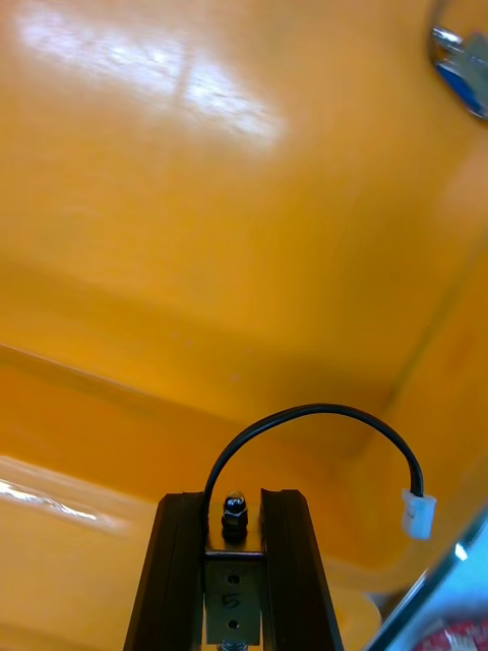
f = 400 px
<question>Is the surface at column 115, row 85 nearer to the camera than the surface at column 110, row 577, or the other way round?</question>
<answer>surface at column 115, row 85</answer>
